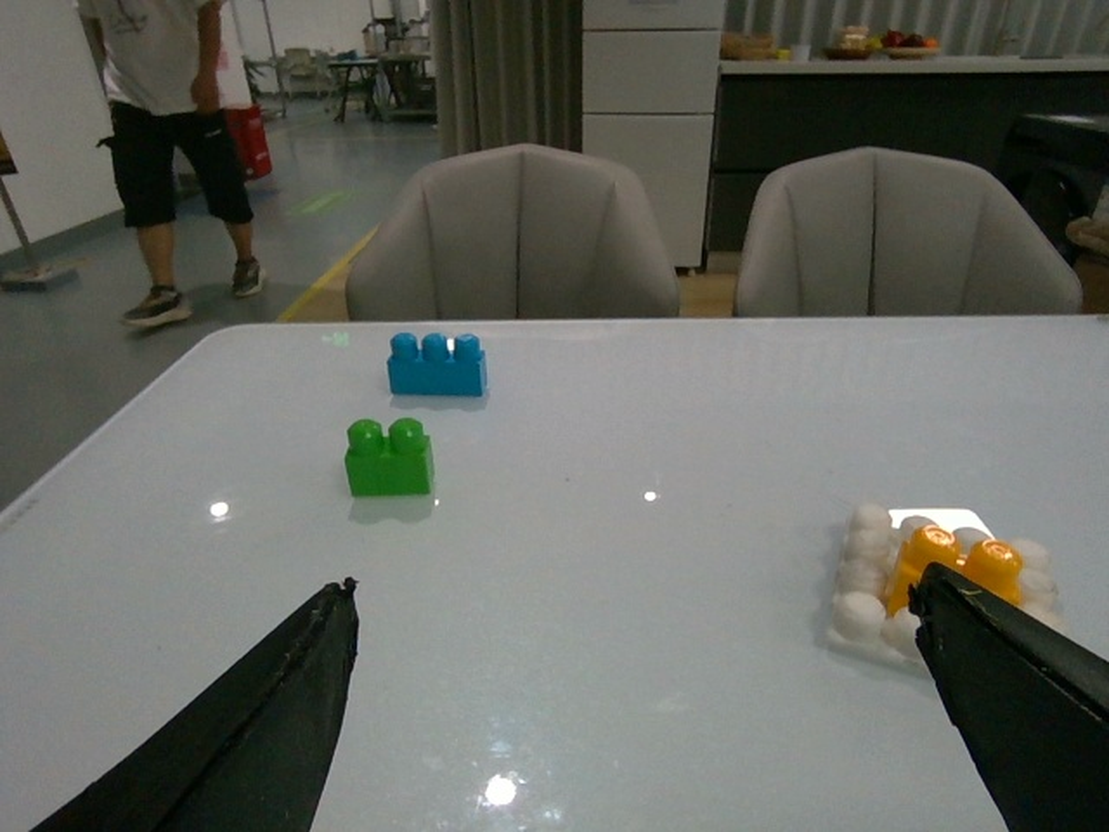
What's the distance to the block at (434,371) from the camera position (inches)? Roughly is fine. 27 inches
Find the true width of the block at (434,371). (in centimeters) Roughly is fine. 6 centimeters
